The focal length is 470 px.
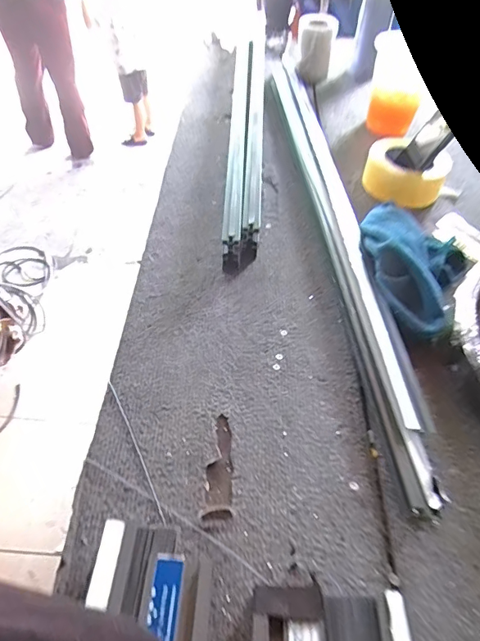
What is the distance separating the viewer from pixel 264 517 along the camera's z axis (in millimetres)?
394

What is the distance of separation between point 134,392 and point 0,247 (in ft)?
6.585

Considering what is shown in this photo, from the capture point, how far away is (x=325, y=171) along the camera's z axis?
2.307ft

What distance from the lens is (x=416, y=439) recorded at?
41.2cm

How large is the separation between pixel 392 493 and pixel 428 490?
3.4cm

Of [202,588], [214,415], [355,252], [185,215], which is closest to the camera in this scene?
[202,588]

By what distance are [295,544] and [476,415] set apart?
22.2cm

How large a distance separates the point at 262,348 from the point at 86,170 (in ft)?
8.239

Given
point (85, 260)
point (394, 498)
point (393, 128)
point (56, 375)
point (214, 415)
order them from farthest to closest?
point (85, 260), point (56, 375), point (393, 128), point (214, 415), point (394, 498)

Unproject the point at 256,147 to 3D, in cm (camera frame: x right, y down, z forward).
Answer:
(2.5, -26.0, 71.1)

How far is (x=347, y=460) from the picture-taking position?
1.408ft

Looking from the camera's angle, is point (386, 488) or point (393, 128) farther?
point (393, 128)

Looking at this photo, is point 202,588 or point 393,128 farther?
point 393,128

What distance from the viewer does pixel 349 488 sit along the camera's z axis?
16.21 inches

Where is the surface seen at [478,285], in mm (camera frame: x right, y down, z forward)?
(267, -39, 530)

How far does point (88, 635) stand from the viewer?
198 millimetres

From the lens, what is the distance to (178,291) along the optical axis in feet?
1.877

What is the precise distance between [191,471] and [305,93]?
785mm

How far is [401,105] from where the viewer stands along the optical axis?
821 millimetres

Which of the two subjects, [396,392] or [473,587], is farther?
[396,392]

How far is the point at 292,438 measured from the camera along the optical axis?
44.2 cm

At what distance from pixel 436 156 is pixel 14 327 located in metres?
1.425

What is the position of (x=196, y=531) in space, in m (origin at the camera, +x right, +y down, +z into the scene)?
(-0.035, 0.171, 0.384)
